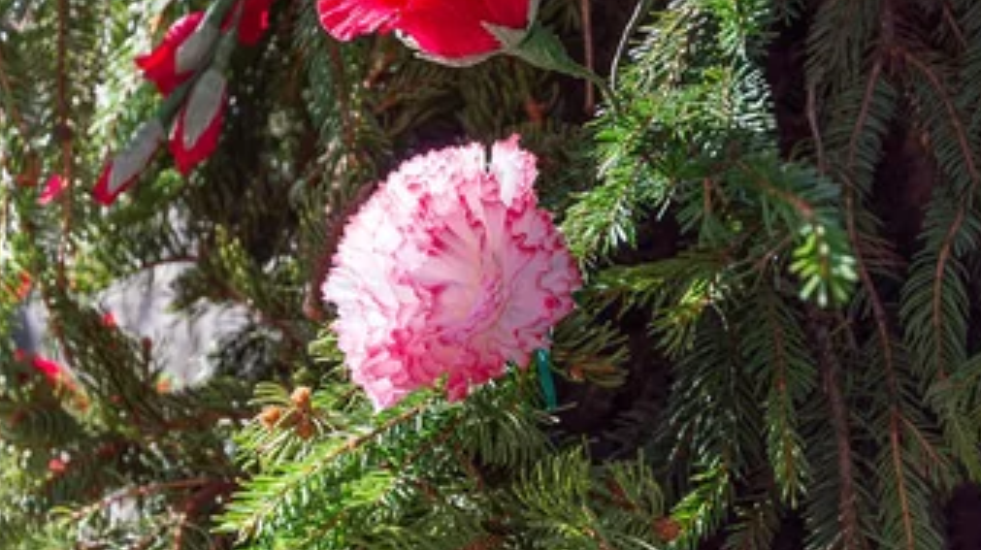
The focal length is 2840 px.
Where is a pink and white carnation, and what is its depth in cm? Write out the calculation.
Position in the image: (449, 275)
Edge pixels: (365, 391), (534, 158)
Apparent size = √((534 - 365)² + (391 - 158)²) = 288 px
Physical size ≈ 7.7 cm
Distance = focal length × physical size / apparent size = 2840 × 7.7 / 288 = 75.9 cm
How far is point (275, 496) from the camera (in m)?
0.785
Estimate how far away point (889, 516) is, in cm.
82.6
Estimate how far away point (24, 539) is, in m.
0.957
